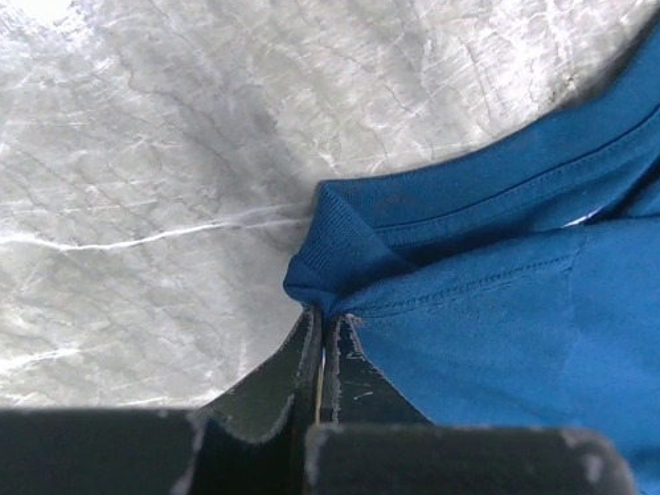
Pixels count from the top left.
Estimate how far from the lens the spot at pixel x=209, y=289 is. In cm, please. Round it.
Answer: ~16 cm.
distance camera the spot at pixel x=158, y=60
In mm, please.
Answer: ~122 mm.
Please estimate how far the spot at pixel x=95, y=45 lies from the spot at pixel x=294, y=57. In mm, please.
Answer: ~45 mm.
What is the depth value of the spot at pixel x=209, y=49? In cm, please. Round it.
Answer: ~12 cm.
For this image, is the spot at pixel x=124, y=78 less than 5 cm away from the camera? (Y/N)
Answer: N.
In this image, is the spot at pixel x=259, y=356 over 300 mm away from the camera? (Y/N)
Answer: N.
